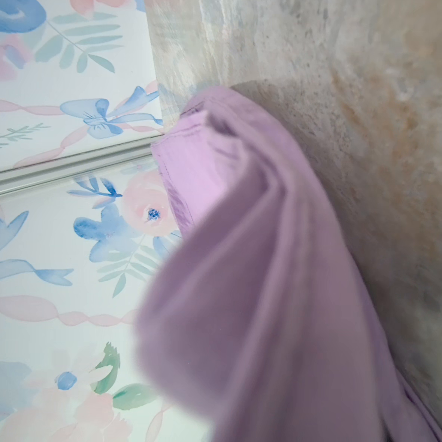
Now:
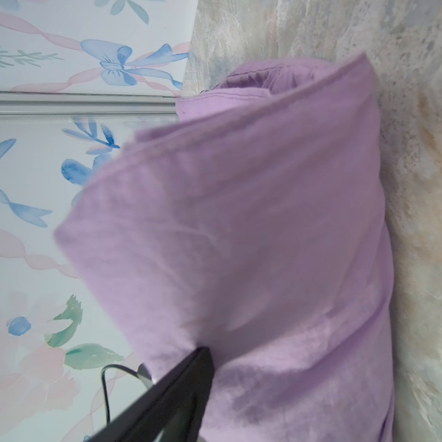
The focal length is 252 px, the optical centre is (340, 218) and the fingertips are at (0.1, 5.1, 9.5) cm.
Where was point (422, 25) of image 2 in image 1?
out of view
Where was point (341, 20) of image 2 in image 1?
[251, 15]
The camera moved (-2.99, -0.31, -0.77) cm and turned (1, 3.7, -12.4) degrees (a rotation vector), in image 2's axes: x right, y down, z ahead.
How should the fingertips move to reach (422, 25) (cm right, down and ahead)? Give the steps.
Same point in image 1: out of view, so can't triangulate
Depth ~ 9.4 cm
Right of the camera ~ 3.1 cm
Down from the camera ~ -6.7 cm
From the fingertips = (right, down, depth) - fingertips = (3.1, -6.7, 9.4) - (0.1, 5.1, 9.5) = (3.0, -11.8, -0.1) cm
If I closed now, would that point be between the fingertips? no
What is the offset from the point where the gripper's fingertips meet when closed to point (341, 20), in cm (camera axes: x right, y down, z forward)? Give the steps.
Same point in image 1: (251, 15)
Lens distortion: small
Corrected for the turn = (251, 15) rotated by (-1, -3.7, 12.4) degrees = (280, 2)
Shift in x = 280 - 341 = -61 px
Pixels from centre = 280 - 340 = -60 px
Depth = (focal length * move right - pixels from centre * move ahead) / shift = (252 * (-2.99) - (-60) * (-0.77)) / (-61) = (-753.48 - 46.2) / (-61) = -799.68 / (-61) = 13.1 cm
Right of the camera ~ 0.1 cm
Down from the camera ~ -9.6 cm
From the fingertips = (right, down, depth) - fingertips = (0.1, -9.6, 13.1) - (0.1, 5.1, 9.5) = (0.0, -14.7, 3.6) cm
If I closed now, would that point be between the fingertips? no
